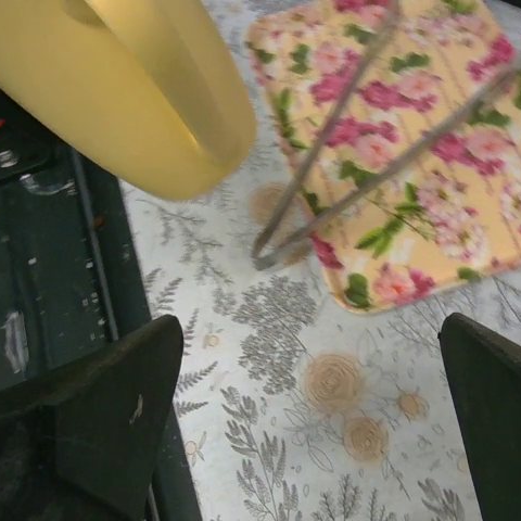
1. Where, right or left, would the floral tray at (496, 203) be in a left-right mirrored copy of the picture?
left
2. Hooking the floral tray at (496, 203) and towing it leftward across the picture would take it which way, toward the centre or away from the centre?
toward the centre
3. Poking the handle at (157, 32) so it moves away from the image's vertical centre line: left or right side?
right
